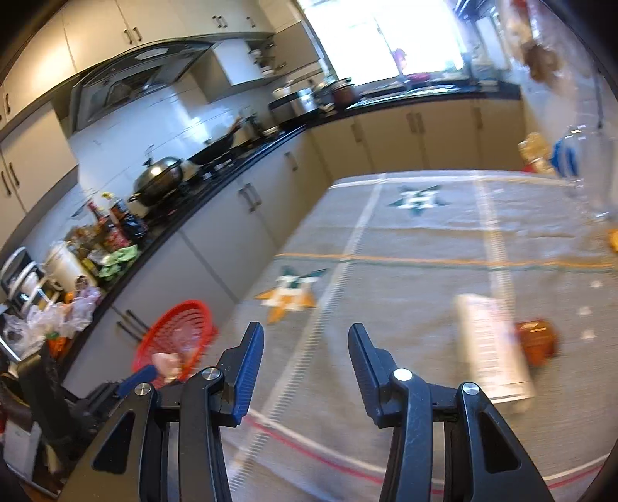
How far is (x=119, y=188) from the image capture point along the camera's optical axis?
3.190ft

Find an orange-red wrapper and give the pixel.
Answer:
(537,340)

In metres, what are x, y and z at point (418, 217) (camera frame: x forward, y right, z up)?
(0.340, 0.182, 0.078)

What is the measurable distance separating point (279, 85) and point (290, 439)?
2422 mm

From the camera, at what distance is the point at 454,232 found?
28.7cm

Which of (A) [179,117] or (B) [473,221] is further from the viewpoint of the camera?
(A) [179,117]

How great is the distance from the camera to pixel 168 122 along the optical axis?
1.156 meters

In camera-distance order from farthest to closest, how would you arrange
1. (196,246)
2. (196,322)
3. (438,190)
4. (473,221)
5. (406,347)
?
(196,246) > (196,322) > (438,190) > (473,221) > (406,347)

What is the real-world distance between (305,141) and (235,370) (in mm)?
1625

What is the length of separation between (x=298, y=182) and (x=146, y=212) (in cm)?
93.5

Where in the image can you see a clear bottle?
[595,170]

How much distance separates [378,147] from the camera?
1342 millimetres

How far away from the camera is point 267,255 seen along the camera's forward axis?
4.065 ft

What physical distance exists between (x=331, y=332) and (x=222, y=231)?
0.873m

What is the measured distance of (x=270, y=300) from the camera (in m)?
0.335

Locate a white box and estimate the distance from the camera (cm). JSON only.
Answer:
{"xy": [491, 344], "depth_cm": 14.7}

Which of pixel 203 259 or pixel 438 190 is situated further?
pixel 203 259

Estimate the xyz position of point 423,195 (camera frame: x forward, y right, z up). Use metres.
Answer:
(0.378, 0.215, 0.128)

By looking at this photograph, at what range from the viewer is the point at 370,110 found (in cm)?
118.0

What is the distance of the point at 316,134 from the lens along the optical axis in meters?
1.471
